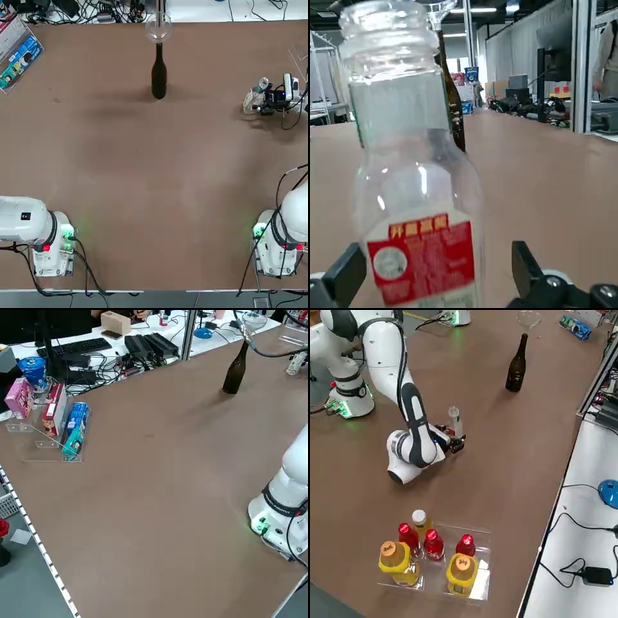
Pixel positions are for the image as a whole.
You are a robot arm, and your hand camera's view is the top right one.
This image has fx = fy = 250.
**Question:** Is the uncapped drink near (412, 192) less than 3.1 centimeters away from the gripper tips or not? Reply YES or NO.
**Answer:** NO

